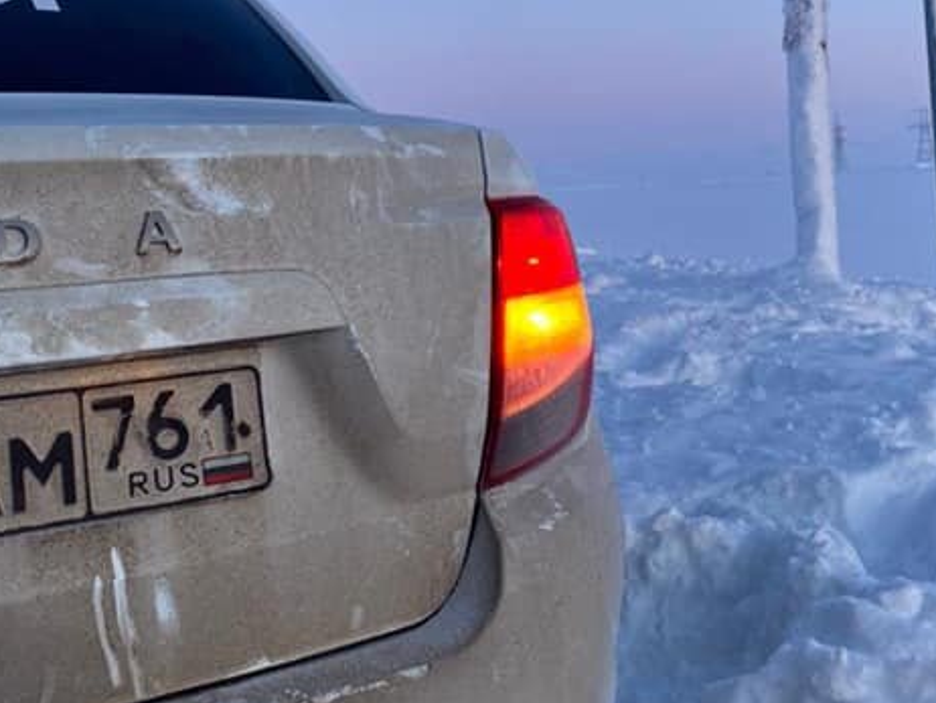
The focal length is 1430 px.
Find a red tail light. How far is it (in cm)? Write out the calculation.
Pixel: (535, 339)
Edges: (529, 466), (537, 199)
Size in the image = √((537 - 529)² + (466 - 199)²) = 267 px
Real size ≈ 34.1 cm
Depth = focal length · real size / size in the image = 1430 · 34.1 / 267 = 182.6 cm
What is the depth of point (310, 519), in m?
1.669
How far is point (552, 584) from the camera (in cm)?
177.9
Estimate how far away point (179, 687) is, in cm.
159.8
